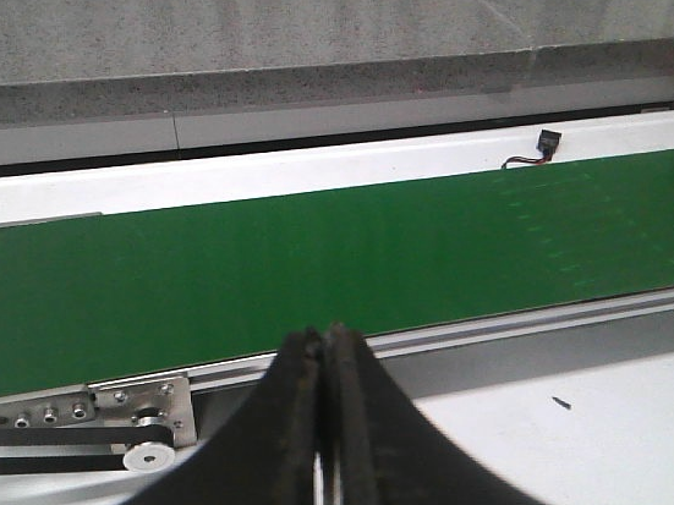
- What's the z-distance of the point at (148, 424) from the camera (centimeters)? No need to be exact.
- 34 cm.
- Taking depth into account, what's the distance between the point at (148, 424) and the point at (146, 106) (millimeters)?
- 338 mm.
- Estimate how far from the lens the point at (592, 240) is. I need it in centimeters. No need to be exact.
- 43 cm.
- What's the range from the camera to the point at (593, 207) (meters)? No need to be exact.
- 0.46 m.
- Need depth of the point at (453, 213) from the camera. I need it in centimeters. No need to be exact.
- 45 cm.
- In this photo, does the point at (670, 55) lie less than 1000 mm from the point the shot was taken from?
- Yes.
